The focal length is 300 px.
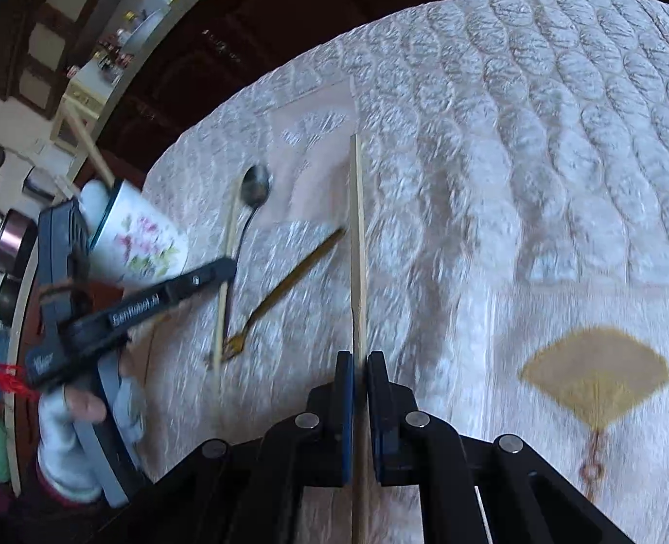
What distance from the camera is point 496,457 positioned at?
57 millimetres

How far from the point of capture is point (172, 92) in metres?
0.729

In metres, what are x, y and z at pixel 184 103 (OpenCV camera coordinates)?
(-0.494, -0.552, 0.780)

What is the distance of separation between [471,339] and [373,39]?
0.809ft

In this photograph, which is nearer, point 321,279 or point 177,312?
point 321,279

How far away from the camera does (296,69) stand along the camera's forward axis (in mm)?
247

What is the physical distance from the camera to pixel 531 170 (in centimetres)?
13.0

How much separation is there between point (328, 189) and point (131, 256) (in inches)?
8.53

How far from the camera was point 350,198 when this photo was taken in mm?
179

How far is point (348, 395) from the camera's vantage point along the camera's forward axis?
0.091m

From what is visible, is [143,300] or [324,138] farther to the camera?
[324,138]

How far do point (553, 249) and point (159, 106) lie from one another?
3.648 feet

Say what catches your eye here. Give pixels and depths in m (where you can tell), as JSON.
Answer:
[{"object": "white quilted cloth", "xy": [519, 159], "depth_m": 0.136}, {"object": "gold fork", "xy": [281, 288], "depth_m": 0.201}, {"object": "floral white cup", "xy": [139, 242], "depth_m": 0.266}, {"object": "chopstick", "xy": [85, 139]}]

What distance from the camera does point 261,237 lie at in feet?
0.780

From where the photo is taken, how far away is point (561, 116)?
12.6 centimetres

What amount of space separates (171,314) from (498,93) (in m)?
0.353

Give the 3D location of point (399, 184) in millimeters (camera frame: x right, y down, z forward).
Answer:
(40, -54, 178)

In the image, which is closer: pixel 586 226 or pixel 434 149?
pixel 586 226
